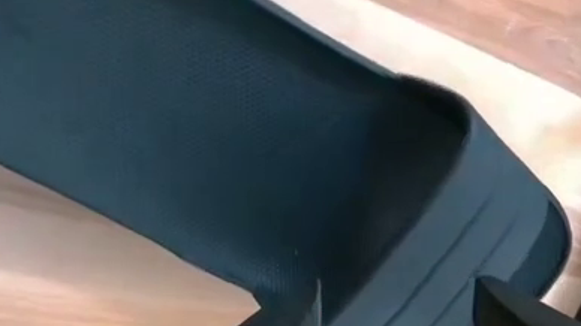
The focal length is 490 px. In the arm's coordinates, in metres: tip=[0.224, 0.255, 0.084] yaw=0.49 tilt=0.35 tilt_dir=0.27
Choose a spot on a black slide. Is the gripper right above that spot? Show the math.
Black slide: at (304, 168)
Where the gripper would land: (310, 172)
Error right in the image ≈ -0.002 m
Error up in the image ≈ 0.001 m
Image right, in the arm's axes = (cos(yaw), sin(yaw)) = (cos(0.49), sin(0.49)) = (0.882, 0.471)
Image up, in the arm's axes = (-sin(yaw), cos(yaw)) = (-0.471, 0.882)
Move = error right × image right + error up × image up = -0.002 × (0.882, 0.471) + 0.001 × (-0.471, 0.882) = (-0.002, 0.000) m
Target = tip + move = (0.224, 0.255) + (-0.002, 0.000) = (0.222, 0.255) m
Length of the move = √((-0.002)² + 0.000²) = 0.002 m
Lined up (within 0.02 m)? 0.002 < 0.02, so yes
